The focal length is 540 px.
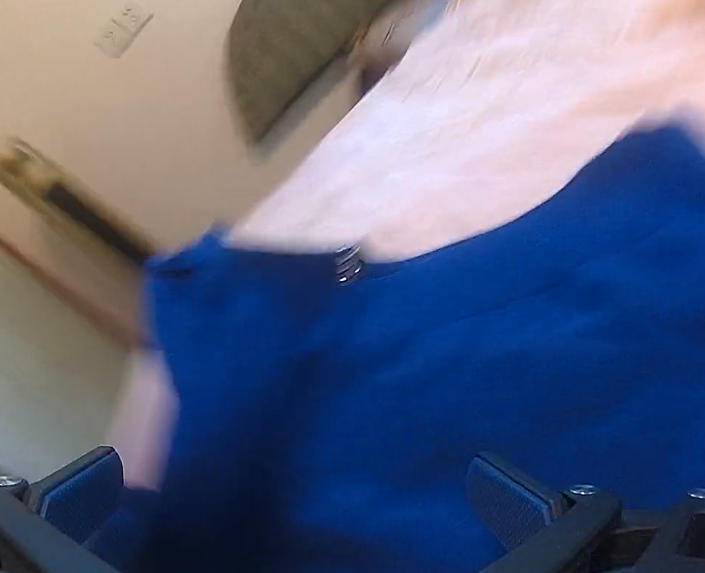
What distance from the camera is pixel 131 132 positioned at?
4.803 feet

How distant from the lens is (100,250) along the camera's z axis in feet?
4.363

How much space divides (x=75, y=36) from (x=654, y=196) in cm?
161.8

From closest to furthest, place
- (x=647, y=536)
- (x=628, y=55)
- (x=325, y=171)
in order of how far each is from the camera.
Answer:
1. (x=647, y=536)
2. (x=628, y=55)
3. (x=325, y=171)

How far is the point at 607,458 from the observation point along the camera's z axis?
0.487 feet

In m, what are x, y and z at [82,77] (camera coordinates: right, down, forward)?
(-0.776, -0.631, 1.372)

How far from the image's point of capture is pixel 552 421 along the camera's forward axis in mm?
171

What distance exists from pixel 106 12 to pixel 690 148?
1597mm

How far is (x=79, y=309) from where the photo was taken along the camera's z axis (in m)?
1.552

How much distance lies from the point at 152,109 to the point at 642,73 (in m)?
1.454

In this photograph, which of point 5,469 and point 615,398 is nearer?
point 615,398

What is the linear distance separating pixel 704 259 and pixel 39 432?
4.084 ft

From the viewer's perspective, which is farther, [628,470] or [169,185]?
[169,185]

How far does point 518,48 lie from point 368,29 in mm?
1052

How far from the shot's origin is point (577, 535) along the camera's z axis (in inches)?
2.83

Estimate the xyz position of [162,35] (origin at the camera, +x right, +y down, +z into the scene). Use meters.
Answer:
(-0.534, -0.740, 1.388)

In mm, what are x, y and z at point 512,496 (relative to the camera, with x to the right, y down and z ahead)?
(33, 42, 100)

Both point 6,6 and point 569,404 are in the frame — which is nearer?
point 569,404

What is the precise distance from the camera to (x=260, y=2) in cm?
137.8

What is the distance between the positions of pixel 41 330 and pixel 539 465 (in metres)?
1.481

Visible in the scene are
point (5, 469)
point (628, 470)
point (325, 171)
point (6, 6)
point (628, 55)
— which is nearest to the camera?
point (628, 470)

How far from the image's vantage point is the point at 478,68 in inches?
18.46

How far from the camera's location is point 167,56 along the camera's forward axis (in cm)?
141.3
